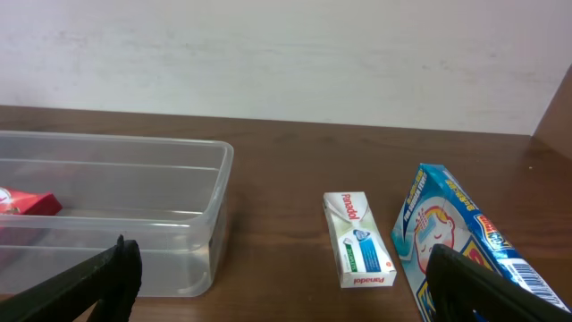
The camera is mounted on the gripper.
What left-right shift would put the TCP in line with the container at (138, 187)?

Left: 172 mm.

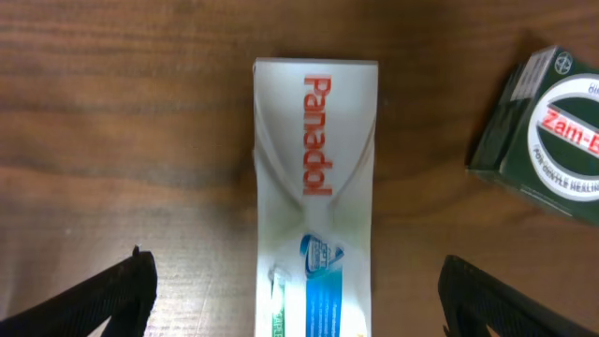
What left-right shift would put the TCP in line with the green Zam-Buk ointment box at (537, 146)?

Right: 108 mm.

